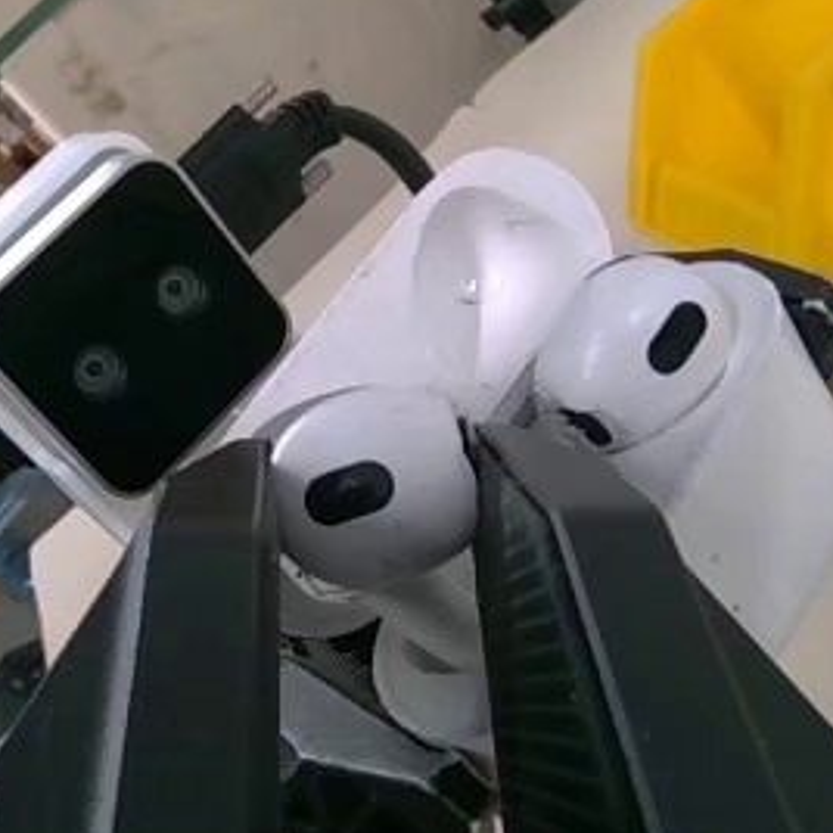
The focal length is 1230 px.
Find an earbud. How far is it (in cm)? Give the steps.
Pixel: (641, 346)
Endpoints: (570, 307), (699, 399)
Span in the image = √((699 − 570)² + (399 − 307)²) = 158 px
True span ≈ 1.5 cm
Distance from the camera = focal length × true span / span in the image = 1230 × 1.5 / 158 = 11.7 cm
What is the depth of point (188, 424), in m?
0.191
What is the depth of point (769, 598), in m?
0.121
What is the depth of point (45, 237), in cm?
17.9
